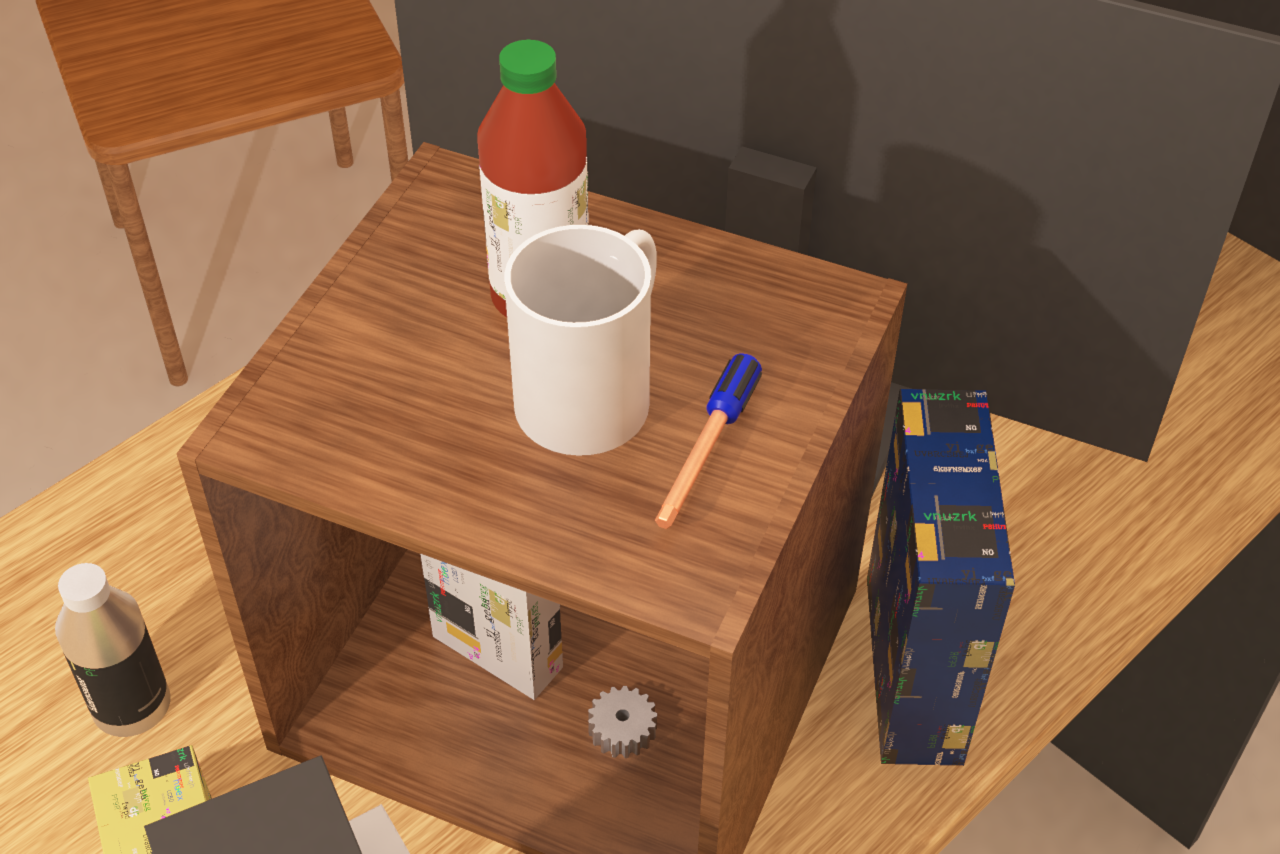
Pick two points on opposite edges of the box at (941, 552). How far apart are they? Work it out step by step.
Actual size ≈ 26.1 cm
Opposite edges: (941, 390), (941, 764)
Size in the image = 764 - 390 = 374 px
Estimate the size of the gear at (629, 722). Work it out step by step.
Actual size ≈ 4.7 cm
Opposite edges: (588, 722), (656, 722)
Size in the image = 656 - 588 = 68 px
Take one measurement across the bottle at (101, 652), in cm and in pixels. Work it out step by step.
Actual size ≈ 5.4 cm
Opposite edges: (69, 665), (148, 633)
Size in the image = √((148 - 69)² + (665 - 633)²) = 85 px
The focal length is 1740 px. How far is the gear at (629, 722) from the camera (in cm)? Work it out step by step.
Depth = focal length × actual size / size in the image = 1740 × 4.7 / 68 = 120.3 cm
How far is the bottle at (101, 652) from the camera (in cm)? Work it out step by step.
Depth = focal length × actual size / size in the image = 1740 × 5.4 / 85 = 110.5 cm
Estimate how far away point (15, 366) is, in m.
2.65
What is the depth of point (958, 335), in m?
1.25
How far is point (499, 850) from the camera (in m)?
1.16
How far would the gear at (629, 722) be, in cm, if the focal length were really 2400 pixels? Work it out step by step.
Depth = focal length × actual size / size in the image = 2400 × 4.7 / 68 = 165.9 cm
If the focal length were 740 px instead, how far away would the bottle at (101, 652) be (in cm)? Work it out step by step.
Depth = focal length × actual size / size in the image = 740 × 5.4 / 85 = 47.0 cm
